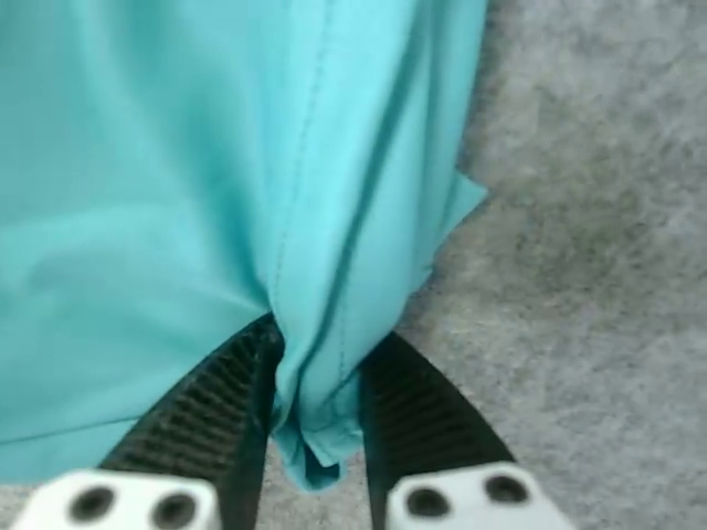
Tell me how far it is between the spot at pixel (x=35, y=466) and the spot at pixel (x=649, y=267).
(a) 172 millimeters
(b) 304 millimeters
Answer: (a)
Tell me how far it is between the spot at pixel (x=287, y=390) and the spot at pixel (x=113, y=317).
(a) 27 millimeters
(b) 52 millimeters
Answer: (b)
Tell me how far it is between the spot at pixel (x=656, y=34) and the spot at pixel (x=569, y=210).
(a) 35 millimeters
(b) 20 millimeters
Answer: (a)
does the spot at pixel (x=113, y=317) sit closer to the lens than the spot at pixel (x=569, y=210) does
(a) No
(b) Yes
Answer: (a)
From the camera, how far is the spot at pixel (x=656, y=34)?
(a) 25 millimeters
(b) 39 millimeters
(c) 59 millimeters
(d) 90 millimeters
Answer: (d)
